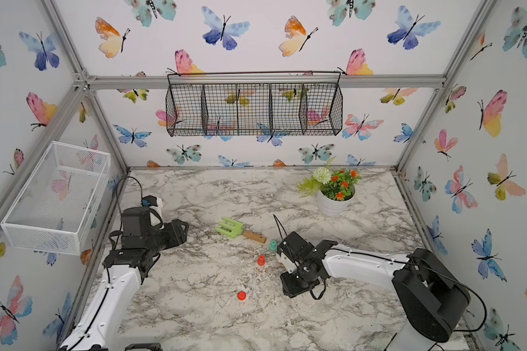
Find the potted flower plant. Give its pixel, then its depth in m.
(333, 189), 0.993 m
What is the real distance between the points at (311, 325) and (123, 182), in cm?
92.9
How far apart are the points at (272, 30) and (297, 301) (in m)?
0.812
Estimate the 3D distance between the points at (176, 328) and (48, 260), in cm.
41.2
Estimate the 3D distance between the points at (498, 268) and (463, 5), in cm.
72.3
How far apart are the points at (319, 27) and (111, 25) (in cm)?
60.7
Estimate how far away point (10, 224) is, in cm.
58.7
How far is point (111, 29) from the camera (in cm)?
85.0
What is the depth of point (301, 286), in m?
0.792
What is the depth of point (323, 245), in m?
0.681
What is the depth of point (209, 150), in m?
1.208
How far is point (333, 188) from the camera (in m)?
0.993
